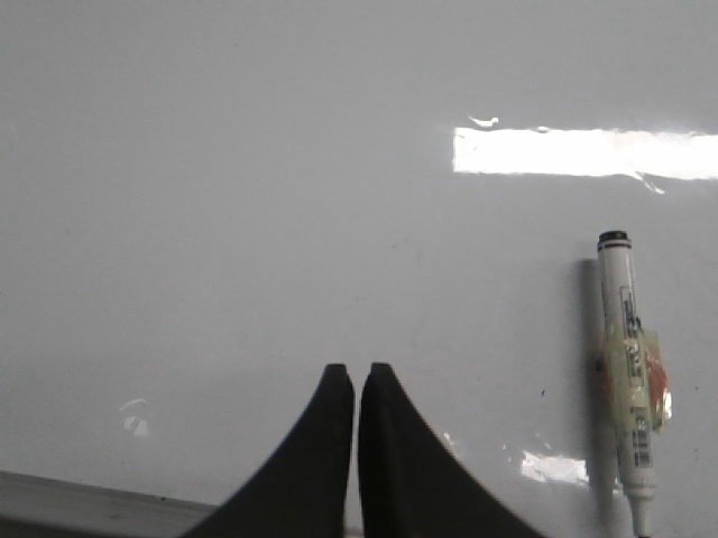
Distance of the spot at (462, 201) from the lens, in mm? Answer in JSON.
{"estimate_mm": 298}
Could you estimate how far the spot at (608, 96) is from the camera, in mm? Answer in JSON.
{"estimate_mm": 313}
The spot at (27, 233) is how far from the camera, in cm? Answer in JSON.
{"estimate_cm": 30.3}
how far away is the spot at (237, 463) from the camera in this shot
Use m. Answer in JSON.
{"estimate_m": 0.267}
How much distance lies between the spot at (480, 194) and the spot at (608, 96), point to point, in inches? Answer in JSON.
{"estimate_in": 3.7}
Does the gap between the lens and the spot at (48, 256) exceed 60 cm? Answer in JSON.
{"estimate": false}
